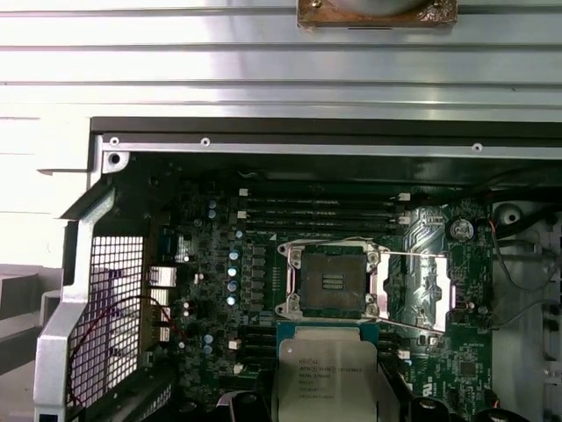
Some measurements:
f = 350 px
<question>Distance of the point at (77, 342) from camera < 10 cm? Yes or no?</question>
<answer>No.</answer>
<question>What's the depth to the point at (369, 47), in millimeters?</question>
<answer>Around 345 mm.</answer>
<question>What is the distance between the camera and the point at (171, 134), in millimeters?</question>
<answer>Around 182 mm.</answer>
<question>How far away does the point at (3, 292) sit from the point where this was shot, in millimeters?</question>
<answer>Around 316 mm.</answer>
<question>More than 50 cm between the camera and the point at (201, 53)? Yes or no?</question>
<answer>No.</answer>
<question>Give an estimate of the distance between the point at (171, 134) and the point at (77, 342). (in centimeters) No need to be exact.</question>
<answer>Around 14 cm.</answer>
